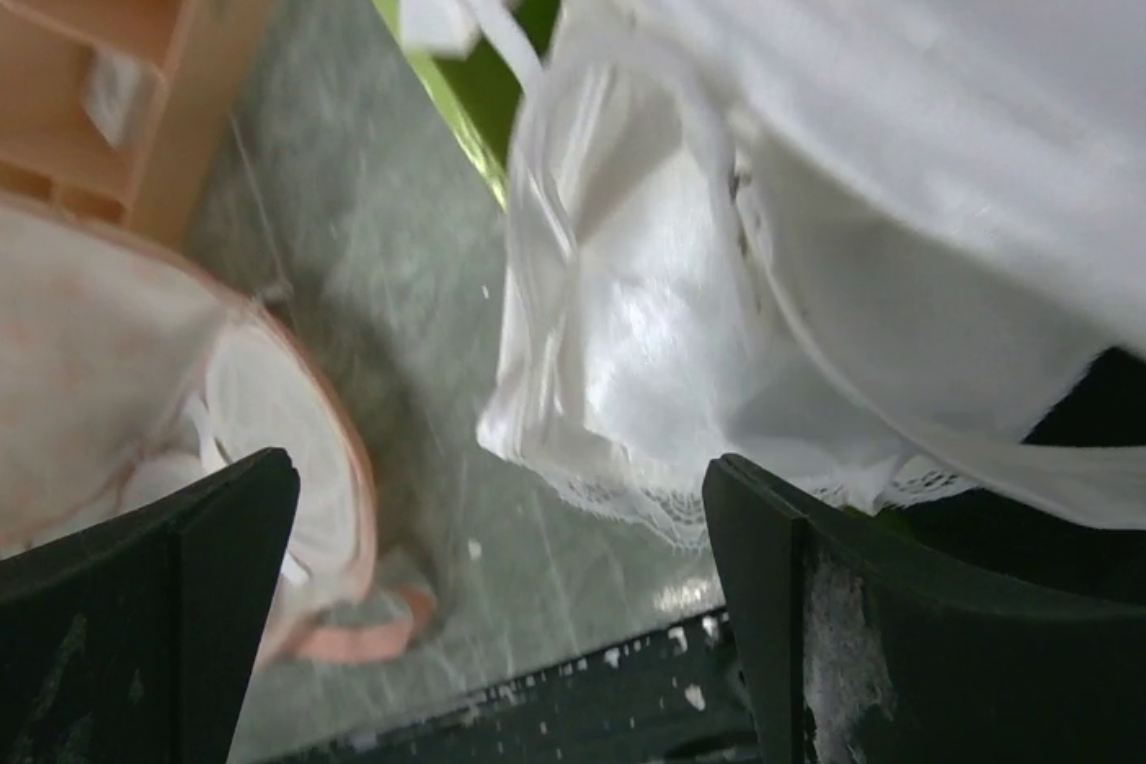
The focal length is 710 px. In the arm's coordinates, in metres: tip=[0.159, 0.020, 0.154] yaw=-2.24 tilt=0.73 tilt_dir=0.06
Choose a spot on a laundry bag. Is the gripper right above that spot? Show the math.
Laundry bag: pixel (54, 376)
Spot straight below the gripper: (577, 406)
Offset right in the image ≈ -0.369 m
Offset up in the image ≈ -0.074 m (measured in the arm's xy plane; from this camera angle, the point appears above the landing spot)
Image right, in the arm's axes = (cos(yaw), sin(yaw)) = (cos(-2.24), sin(-2.24)) = (-0.620, -0.784)
Image up, in the arm's axes = (-sin(yaw), cos(yaw)) = (0.784, -0.620)
Move = offset right · image right + offset up · image up = -0.369 · (-0.620, -0.784) + (-0.074) · (0.784, -0.620) = (0.171, 0.335) m
New position = tip + move = (0.159, 0.020) + (0.171, 0.335) = (0.330, 0.355) m
Distance to move = √(0.171² + 0.335²) = 0.376 m
Lined up (within 0.02 m)? 0.376 ≥ 0.02, so no
